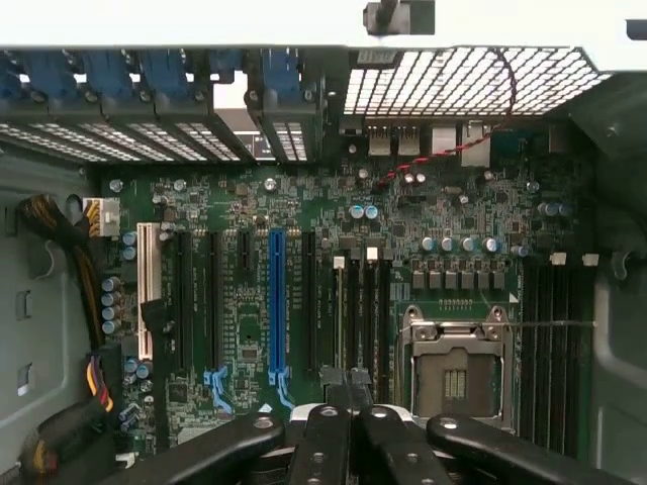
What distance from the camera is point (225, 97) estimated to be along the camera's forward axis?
15.1 centimetres

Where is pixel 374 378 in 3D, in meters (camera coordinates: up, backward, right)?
(-0.085, -0.259, 0.034)

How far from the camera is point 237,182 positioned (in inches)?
10.18

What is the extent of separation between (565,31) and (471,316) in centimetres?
18.8

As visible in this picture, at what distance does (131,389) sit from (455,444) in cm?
23.9

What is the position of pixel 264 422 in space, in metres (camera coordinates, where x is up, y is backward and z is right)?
(-0.041, -0.093, -0.014)

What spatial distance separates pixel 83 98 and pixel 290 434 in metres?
0.14

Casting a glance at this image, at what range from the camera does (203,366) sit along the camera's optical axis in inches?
10.31

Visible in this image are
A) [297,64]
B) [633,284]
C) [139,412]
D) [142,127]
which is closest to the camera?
[297,64]

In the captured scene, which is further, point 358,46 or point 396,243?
point 396,243

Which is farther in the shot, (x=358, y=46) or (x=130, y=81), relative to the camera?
(x=130, y=81)

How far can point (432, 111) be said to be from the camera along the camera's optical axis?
0.21 metres

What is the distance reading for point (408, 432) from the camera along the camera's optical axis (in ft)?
0.30

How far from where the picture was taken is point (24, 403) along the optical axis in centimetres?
20.2

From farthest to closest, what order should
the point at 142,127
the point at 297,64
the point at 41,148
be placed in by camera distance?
the point at 41,148 > the point at 142,127 > the point at 297,64

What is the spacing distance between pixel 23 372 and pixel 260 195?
16.0 centimetres

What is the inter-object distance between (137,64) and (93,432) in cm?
21.2

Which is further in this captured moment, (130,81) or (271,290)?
(271,290)

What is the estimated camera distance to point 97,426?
0.23 meters

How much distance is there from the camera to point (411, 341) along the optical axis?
0.26 meters

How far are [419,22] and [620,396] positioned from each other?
0.25m

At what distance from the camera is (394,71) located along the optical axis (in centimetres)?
16.0

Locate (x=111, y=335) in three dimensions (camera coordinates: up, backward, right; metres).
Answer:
(-0.058, -0.261, -0.139)
